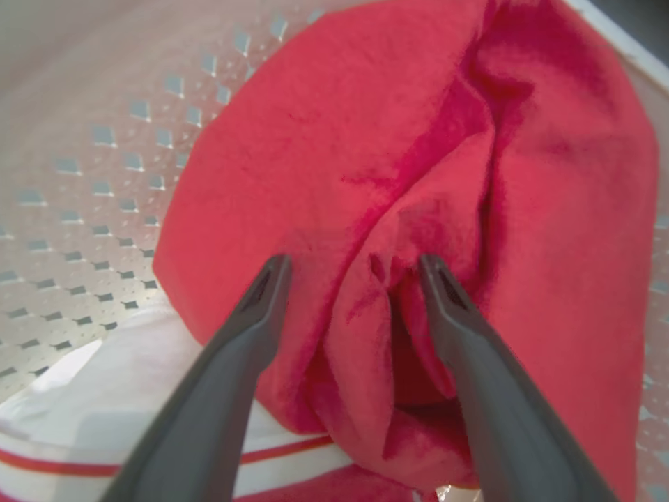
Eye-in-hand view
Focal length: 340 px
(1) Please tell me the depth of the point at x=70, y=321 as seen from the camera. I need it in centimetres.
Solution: 14.7 cm
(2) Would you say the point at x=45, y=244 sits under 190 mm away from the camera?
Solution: yep
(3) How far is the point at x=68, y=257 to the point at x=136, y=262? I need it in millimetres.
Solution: 30 mm
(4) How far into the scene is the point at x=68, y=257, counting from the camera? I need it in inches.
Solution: 5.0 in
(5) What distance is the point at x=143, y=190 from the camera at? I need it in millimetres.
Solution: 131 mm
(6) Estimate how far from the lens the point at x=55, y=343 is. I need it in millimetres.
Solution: 149 mm
